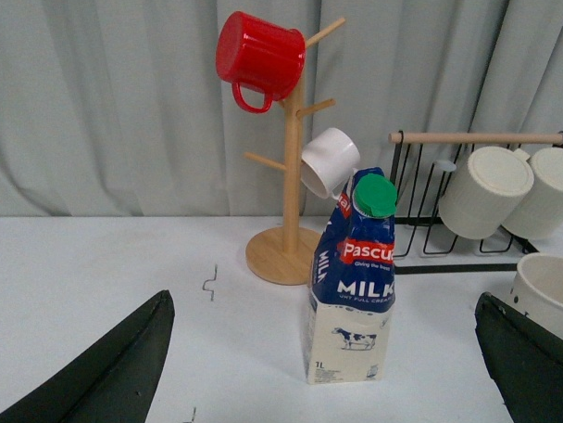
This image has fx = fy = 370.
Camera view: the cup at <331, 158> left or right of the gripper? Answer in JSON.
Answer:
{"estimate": "right"}
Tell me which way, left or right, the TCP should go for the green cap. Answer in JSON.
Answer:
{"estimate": "right"}
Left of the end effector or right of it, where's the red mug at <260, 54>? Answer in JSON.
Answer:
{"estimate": "left"}
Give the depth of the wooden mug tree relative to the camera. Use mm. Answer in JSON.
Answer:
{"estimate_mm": 522}
